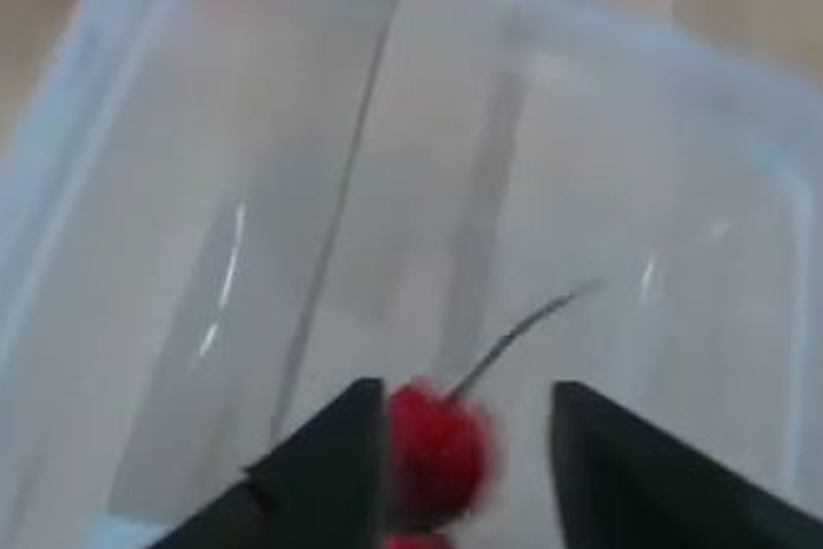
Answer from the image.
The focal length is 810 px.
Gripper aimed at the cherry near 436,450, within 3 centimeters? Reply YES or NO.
YES.
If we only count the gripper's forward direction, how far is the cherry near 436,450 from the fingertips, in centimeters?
0.9 centimeters.
